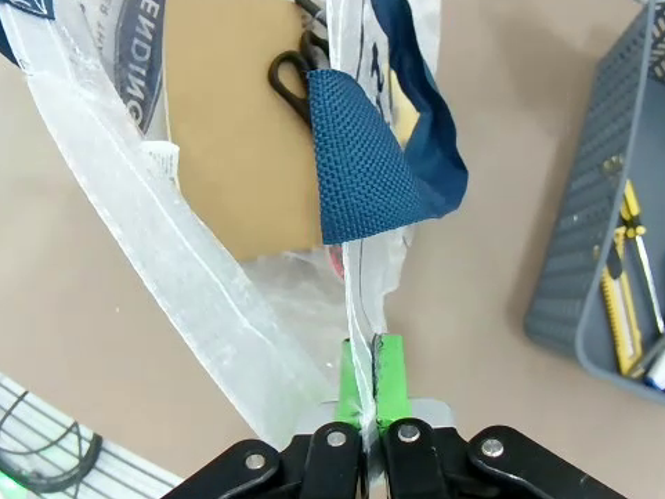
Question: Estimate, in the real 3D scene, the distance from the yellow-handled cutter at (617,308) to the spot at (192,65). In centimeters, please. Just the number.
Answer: 38.6

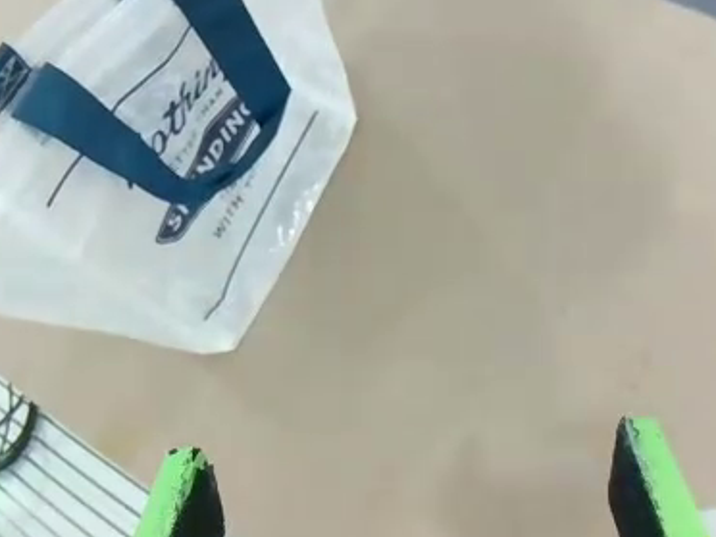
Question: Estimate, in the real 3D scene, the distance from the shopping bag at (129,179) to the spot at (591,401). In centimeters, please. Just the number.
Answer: 37.2

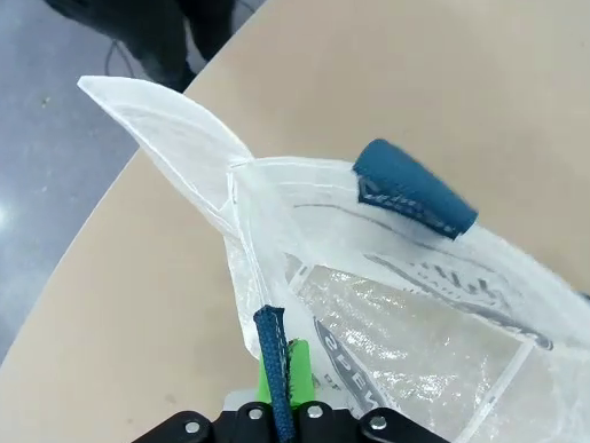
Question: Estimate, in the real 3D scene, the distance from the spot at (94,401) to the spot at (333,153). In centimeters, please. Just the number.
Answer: 35.1

